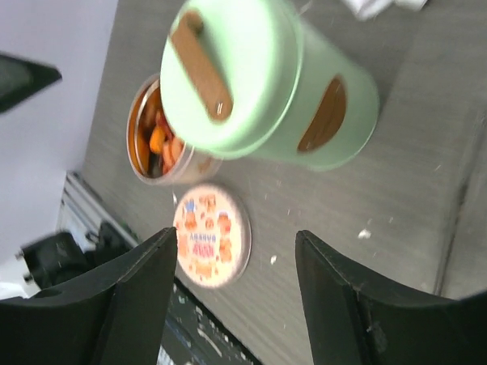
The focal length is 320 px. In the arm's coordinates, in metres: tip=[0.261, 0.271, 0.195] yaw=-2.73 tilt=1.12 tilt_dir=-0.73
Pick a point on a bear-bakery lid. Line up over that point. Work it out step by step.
Bear-bakery lid: at (210, 218)
Going straight down, the gripper lands at: (367, 230)
Gap right in the picture ≈ -0.190 m
Gap up in the picture ≈ 0.013 m
Picture right, in the arm's axes = (cos(yaw), sin(yaw)) = (cos(-2.73), sin(-2.73)) = (-0.916, -0.400)
Picture up, in the arm's axes = (-sin(yaw), cos(yaw)) = (0.400, -0.916)
Move = gap right × picture right + gap up × picture up = -0.190 × (-0.916, -0.400) + 0.013 × (0.400, -0.916) = (0.179, 0.064) m
Target = tip + move = (0.261, 0.271) + (0.179, 0.064) = (0.440, 0.335) m
Length of the move = √(0.179² + 0.064²) = 0.190 m
Already lined up (within 0.02 m)? 0.190 ≥ 0.02, so no
